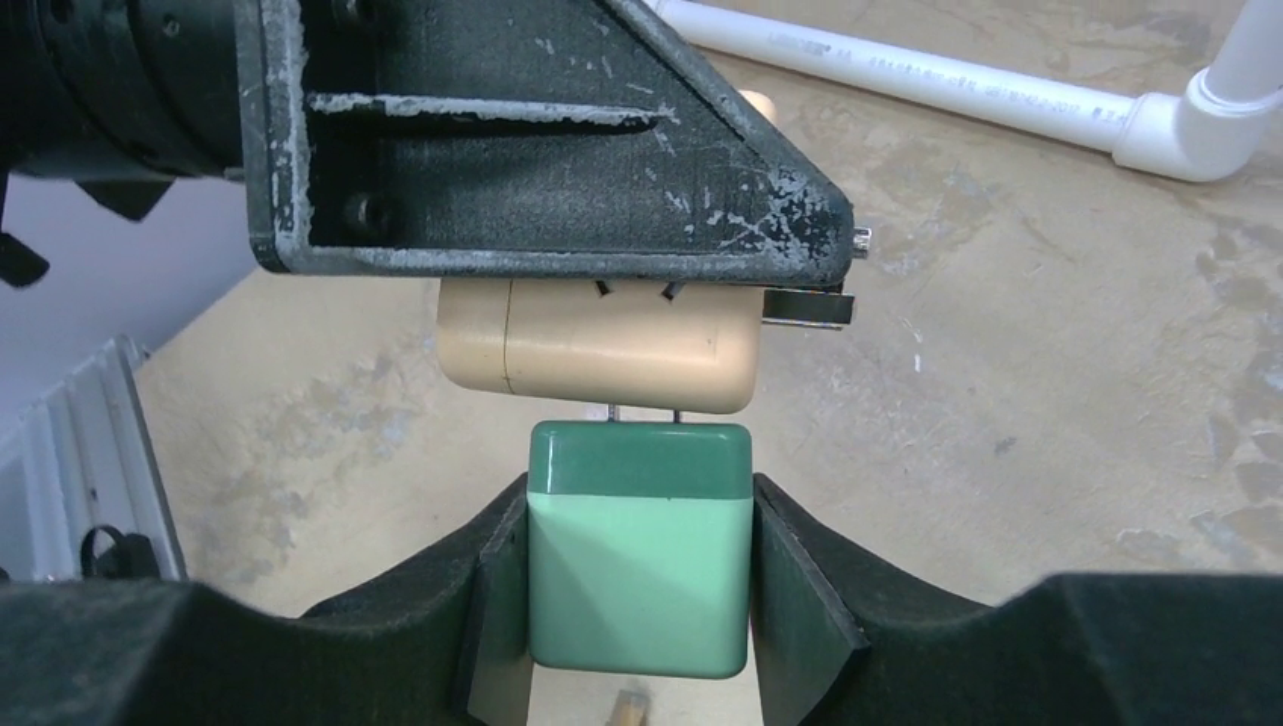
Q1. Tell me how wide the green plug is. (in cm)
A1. 3.8

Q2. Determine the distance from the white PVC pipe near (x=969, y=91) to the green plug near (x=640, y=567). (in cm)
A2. 34.1

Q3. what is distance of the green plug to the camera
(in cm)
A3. 11.2

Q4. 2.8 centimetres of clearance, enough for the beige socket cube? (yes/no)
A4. Yes

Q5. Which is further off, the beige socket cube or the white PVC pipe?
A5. white PVC pipe

